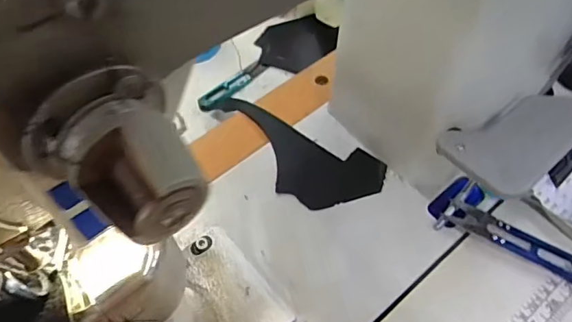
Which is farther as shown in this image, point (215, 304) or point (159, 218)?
point (215, 304)

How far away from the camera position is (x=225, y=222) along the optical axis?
1.426 feet

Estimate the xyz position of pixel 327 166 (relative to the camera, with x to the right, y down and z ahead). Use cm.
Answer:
(3.8, 0.5, 46.0)

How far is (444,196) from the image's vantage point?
0.447 m

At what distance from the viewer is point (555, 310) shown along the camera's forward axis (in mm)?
392

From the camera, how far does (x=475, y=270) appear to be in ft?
1.322

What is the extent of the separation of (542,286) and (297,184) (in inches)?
8.53

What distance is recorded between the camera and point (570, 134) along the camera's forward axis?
14.51 inches

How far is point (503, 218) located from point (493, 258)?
0.043 m

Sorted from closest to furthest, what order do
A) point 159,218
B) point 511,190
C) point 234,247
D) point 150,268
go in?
point 159,218 → point 150,268 → point 511,190 → point 234,247

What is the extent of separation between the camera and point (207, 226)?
0.430 metres

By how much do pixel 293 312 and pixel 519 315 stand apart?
17.6 cm

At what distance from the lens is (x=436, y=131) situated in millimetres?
377

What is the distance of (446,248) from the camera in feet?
1.389

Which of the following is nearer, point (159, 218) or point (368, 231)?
point (159, 218)

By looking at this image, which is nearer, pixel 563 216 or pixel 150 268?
pixel 150 268

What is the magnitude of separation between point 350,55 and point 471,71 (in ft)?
0.328

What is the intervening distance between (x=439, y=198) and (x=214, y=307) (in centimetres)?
21.7

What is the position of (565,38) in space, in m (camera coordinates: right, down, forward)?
(0.215, -0.095, 0.379)

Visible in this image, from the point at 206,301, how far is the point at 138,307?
0.523ft

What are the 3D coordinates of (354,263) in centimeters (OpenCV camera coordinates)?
(5.8, 8.6, 42.2)

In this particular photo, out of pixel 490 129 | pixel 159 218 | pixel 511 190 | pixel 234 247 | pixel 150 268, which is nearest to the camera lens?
pixel 159 218

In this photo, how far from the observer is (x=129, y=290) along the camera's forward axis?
0.744 ft
